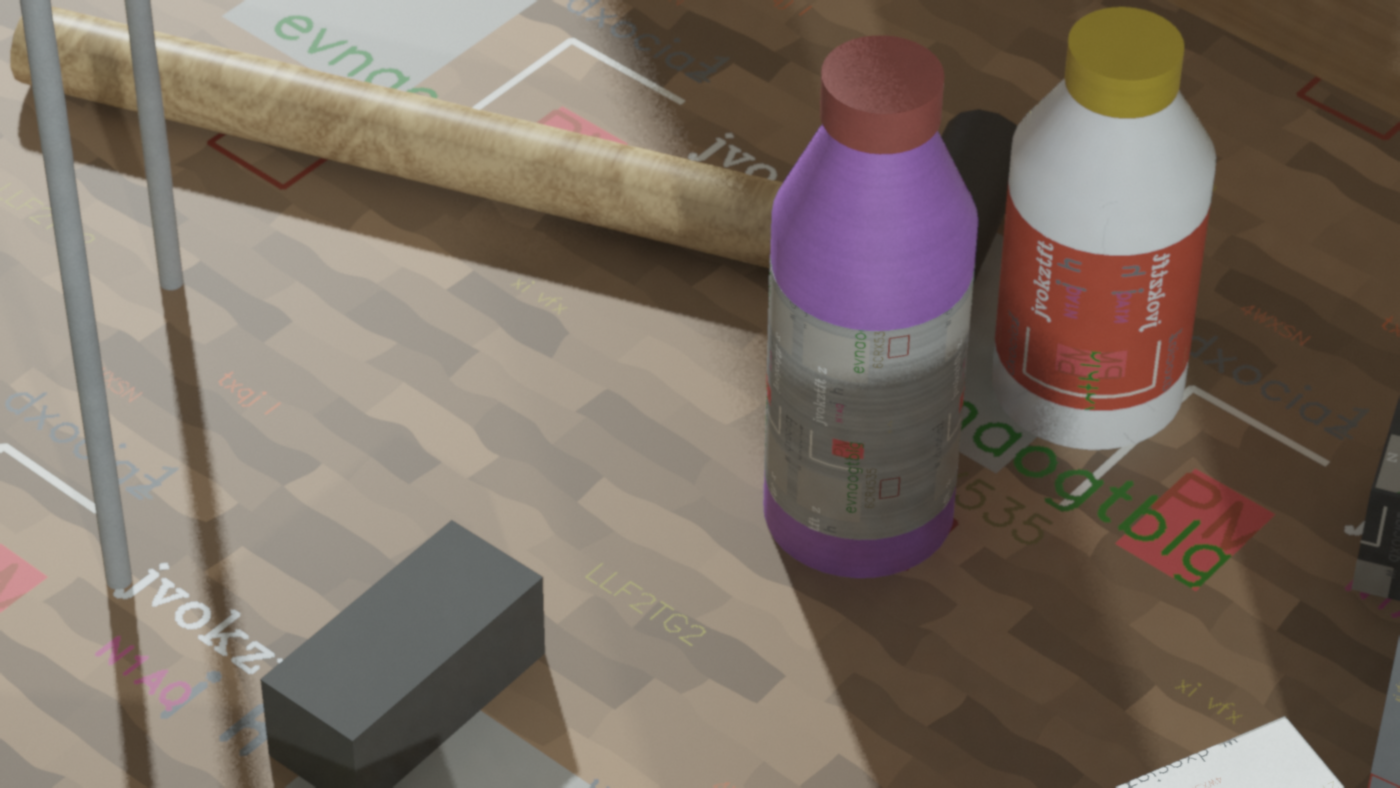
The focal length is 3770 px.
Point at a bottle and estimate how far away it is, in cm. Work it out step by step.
Position in the image: (1104, 240)
Edge pixels: (1005, 216), (1205, 239)
Size in the image = sqrt((1205 - 1005)^2 + (239 - 216)^2) = 201 px
Real size: about 5.3 cm
Distance = focal length * real size / size in the image = 3770 * 5.3 / 201 = 99.4 cm
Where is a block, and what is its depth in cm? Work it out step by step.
Position in the image: (405, 664)
Edge pixels: (285, 766), (526, 566)
Size in the image = sqrt((526 - 285)^2 + (766 - 566)^2) = 313 px
Real size: about 8.0 cm
Distance = focal length * real size / size in the image = 3770 * 8.0 / 313 = 96.4 cm
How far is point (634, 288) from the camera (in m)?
1.090
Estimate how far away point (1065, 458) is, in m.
1.042
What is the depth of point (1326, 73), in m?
1.234
